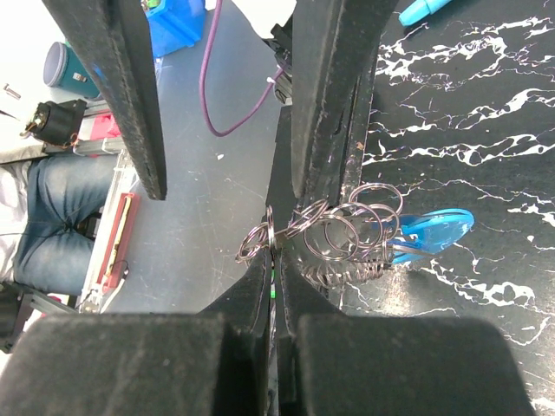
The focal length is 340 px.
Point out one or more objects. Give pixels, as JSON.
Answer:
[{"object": "bright blue clasp", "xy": [432, 232]}]

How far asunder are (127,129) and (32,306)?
0.996m

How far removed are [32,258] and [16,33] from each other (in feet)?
5.286

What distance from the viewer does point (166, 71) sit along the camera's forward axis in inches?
31.46

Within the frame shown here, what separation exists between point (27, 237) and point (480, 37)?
1.098 metres

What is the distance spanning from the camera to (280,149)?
1.828 ft

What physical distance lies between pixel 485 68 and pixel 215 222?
0.455 m

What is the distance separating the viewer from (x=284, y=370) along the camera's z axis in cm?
5.1

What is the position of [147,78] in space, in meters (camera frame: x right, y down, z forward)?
(-0.038, -0.039, 0.099)

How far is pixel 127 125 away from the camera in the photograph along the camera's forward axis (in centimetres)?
9.6

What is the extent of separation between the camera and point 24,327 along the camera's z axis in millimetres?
859

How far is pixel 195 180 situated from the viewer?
2.143ft

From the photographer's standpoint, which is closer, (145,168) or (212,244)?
(145,168)

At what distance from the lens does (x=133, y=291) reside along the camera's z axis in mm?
681

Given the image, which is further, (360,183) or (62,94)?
(62,94)

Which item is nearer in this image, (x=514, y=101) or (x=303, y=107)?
(x=303, y=107)

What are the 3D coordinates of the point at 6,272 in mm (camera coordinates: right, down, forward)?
(-727, 164, 899)

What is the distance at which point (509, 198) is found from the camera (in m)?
0.369
